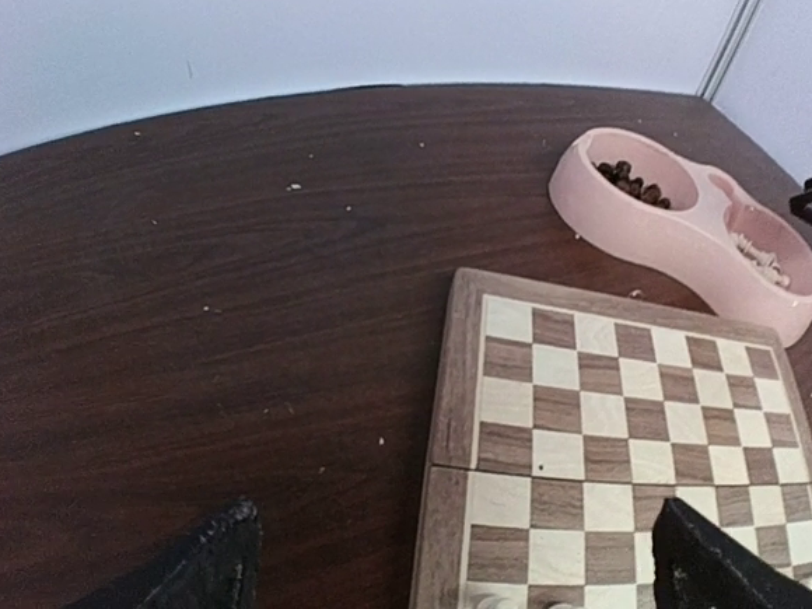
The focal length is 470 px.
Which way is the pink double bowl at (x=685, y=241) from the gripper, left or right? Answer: right
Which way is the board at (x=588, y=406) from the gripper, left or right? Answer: right
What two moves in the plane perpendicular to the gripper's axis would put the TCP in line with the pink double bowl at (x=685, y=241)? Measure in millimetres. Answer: 198 millimetres right and 32 millimetres down
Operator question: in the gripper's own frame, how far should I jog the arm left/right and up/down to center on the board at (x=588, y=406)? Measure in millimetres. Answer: 79 millimetres right and 90 millimetres down
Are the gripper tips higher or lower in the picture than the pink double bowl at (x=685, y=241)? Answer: lower
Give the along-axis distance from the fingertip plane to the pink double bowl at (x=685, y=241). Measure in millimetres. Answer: 300 millimetres
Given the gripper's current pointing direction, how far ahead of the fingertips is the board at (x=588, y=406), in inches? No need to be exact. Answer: 6 inches
